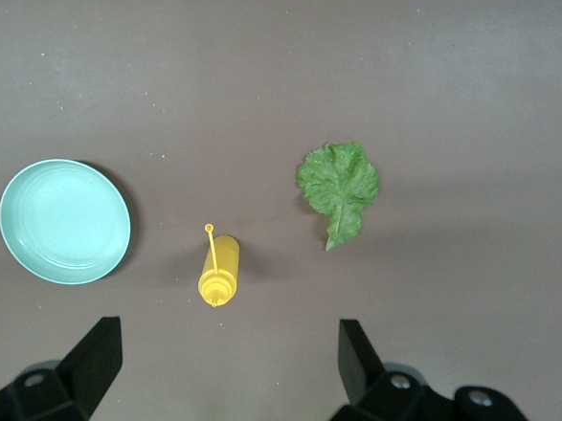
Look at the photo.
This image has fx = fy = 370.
Prompt: With x set to the green lettuce leaf's center column, would img[:, :x] contain the yellow squeeze bottle located at (220, 270)'s center?
Response: yes

Prompt: From the camera's view, is it untrue that the green lettuce leaf is not to the right of the yellow squeeze bottle located at (220, 270)?
Response: yes

Prompt: Once the picture is rotated 180 degrees, which would have the larger top-origin y pixel value, the yellow squeeze bottle located at (220, 270) or the green lettuce leaf?
Response: the green lettuce leaf

